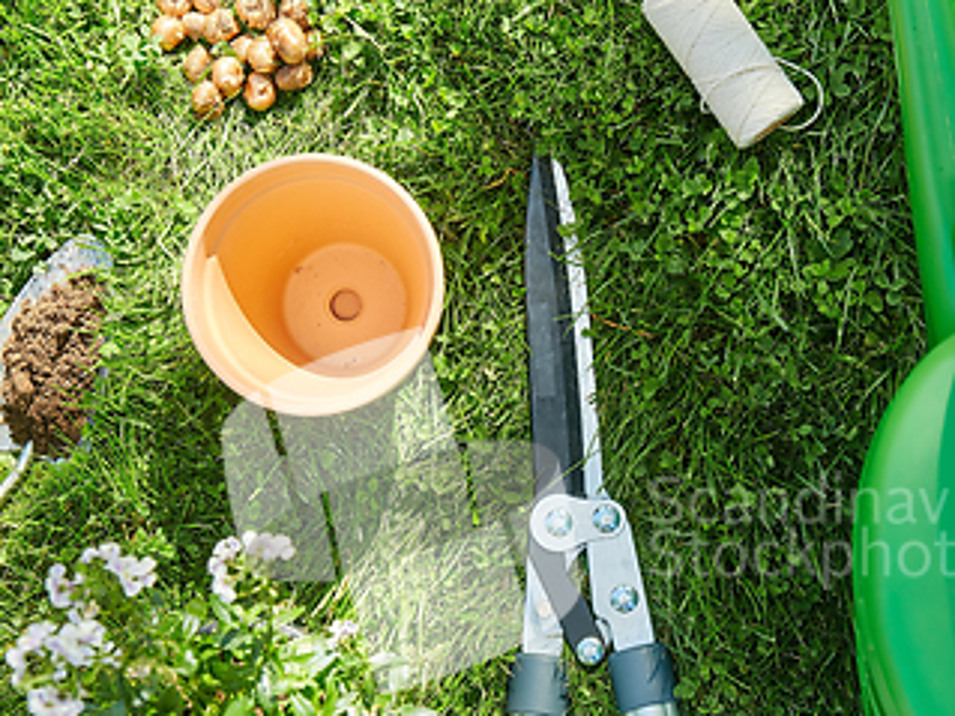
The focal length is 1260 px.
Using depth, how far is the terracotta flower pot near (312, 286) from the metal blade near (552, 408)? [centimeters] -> 16.8
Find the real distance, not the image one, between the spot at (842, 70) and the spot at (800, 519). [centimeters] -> 27.0
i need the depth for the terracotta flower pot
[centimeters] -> 75.8
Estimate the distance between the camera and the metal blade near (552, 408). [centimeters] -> 72.3
